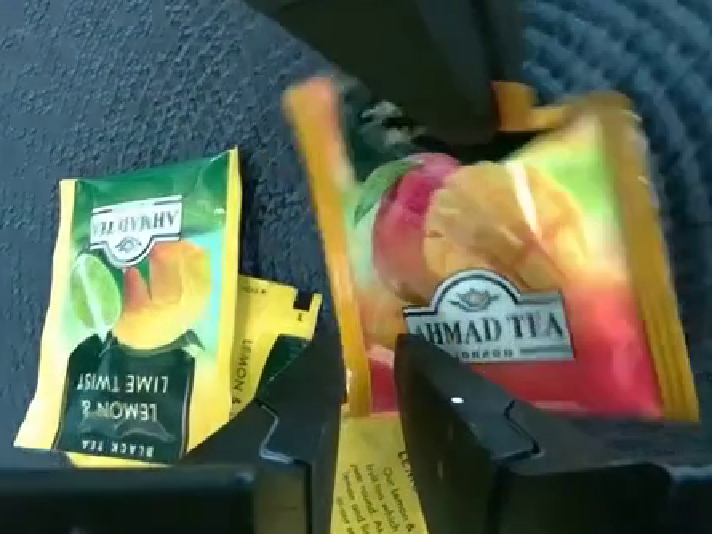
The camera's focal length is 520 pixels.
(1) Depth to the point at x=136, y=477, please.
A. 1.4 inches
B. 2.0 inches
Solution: A
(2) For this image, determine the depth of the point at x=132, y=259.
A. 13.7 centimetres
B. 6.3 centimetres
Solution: A
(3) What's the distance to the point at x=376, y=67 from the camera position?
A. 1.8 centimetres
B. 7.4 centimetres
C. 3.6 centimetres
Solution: B
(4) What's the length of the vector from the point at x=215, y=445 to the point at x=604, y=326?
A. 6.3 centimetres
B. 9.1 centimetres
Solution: A
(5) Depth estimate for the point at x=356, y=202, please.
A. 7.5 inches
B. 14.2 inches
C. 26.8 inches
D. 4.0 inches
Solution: D
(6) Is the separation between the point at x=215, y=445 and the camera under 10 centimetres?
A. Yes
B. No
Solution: A
